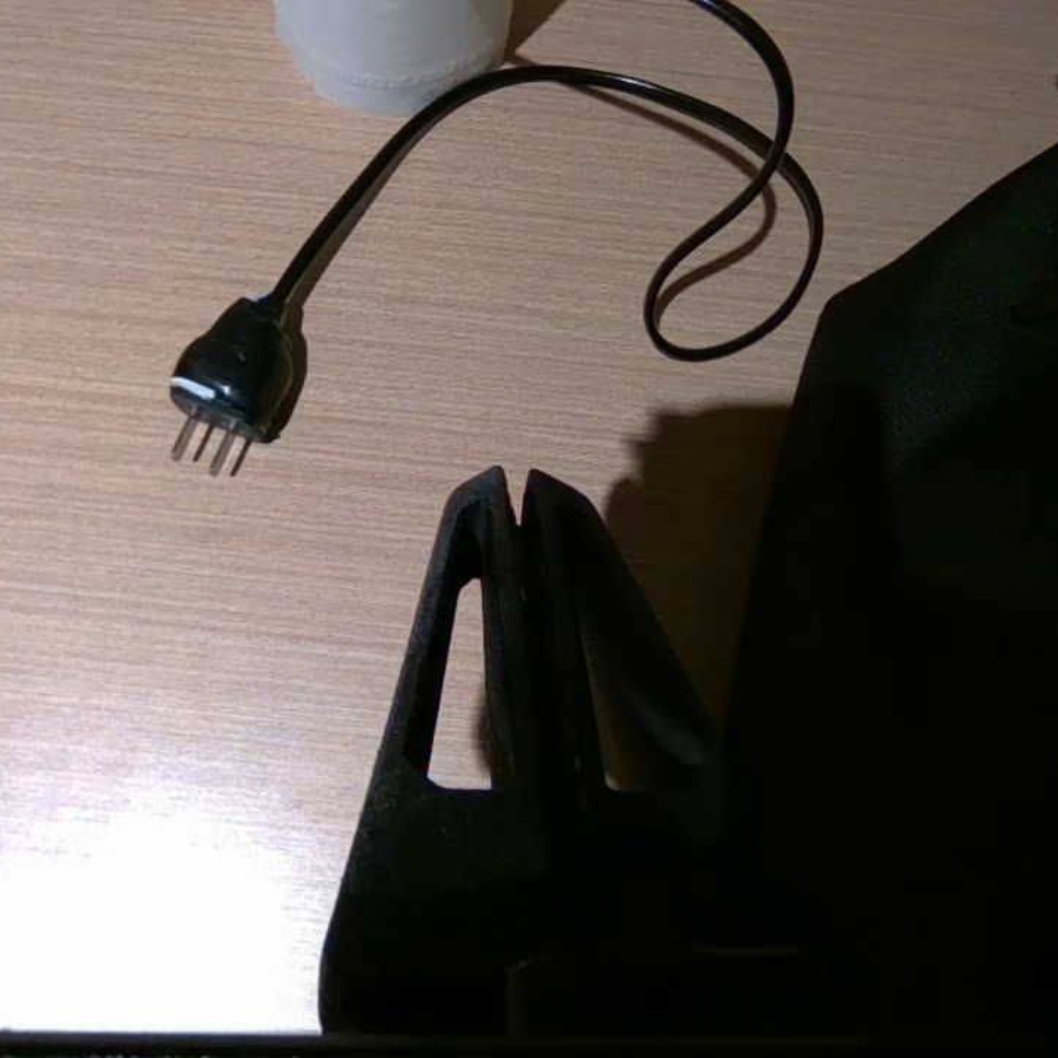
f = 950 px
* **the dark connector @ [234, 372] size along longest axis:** 0.05 meters
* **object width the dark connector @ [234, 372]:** 0.03 meters
